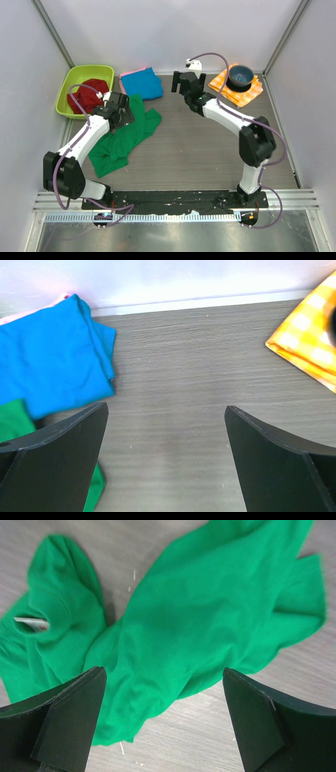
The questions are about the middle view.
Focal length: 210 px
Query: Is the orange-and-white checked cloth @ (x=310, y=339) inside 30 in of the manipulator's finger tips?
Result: Yes.
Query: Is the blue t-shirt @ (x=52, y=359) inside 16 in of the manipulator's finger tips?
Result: Yes.
